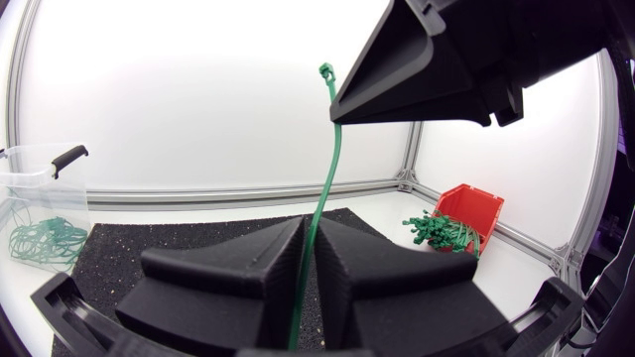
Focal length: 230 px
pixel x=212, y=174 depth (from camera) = 519 millimeters
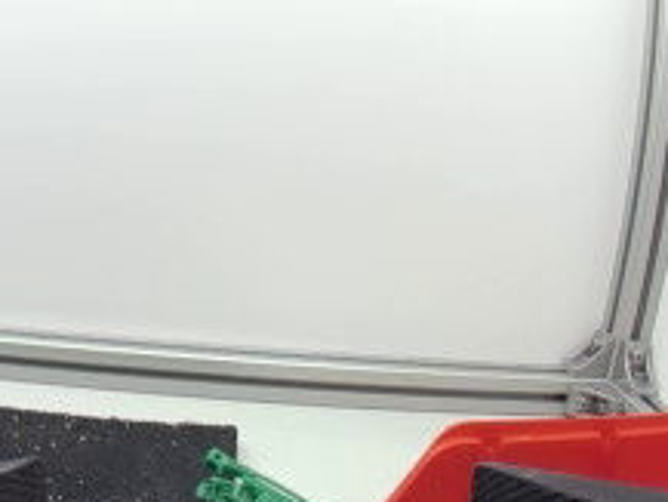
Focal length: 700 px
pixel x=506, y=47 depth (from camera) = 614 millimeters
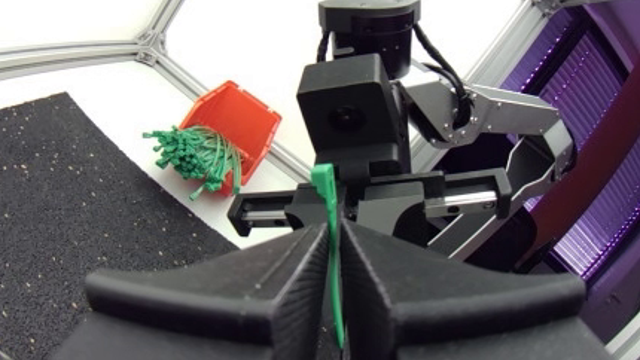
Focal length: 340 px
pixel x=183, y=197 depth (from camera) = 501 millimeters
